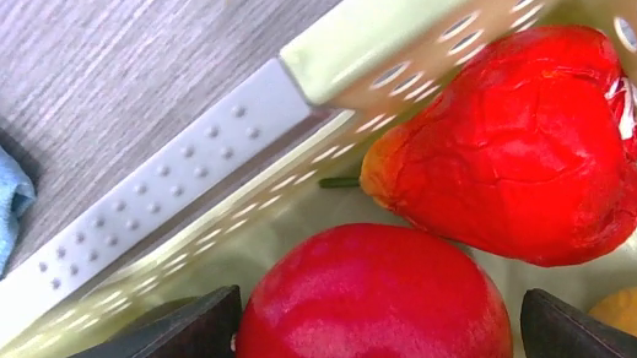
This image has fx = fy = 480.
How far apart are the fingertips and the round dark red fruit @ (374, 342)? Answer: My estimate: 4.4 centimetres.
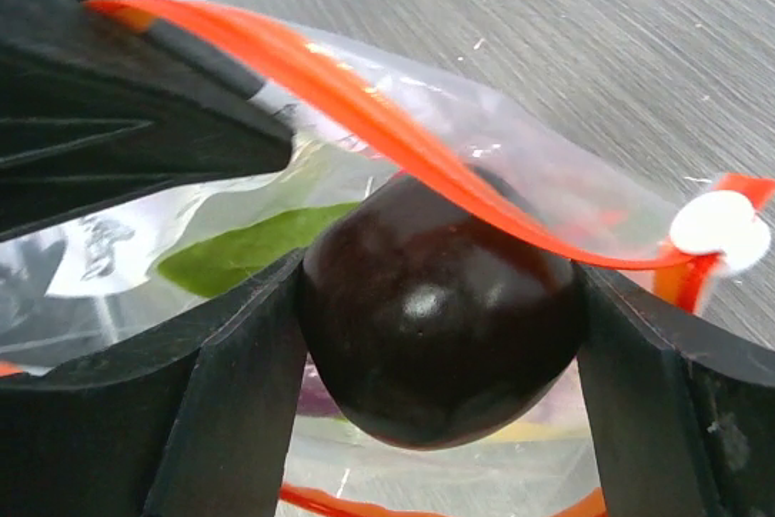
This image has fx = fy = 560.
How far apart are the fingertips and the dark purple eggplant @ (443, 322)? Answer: My estimate: 4.3 centimetres.
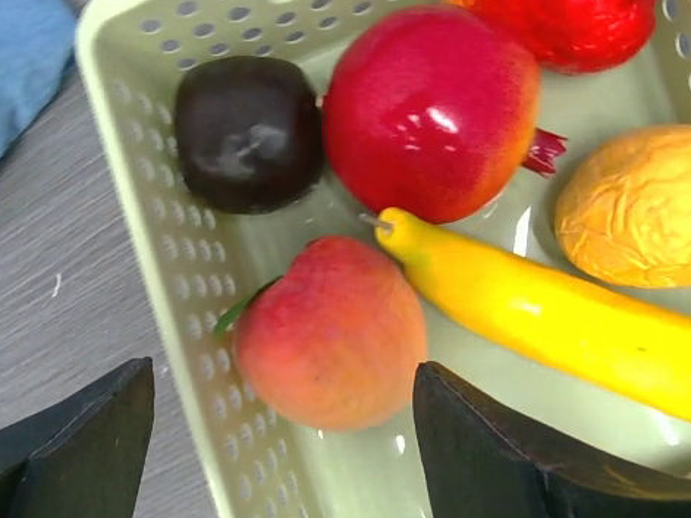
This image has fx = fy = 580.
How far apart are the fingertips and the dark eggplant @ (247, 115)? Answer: My estimate: 10.4 centimetres.
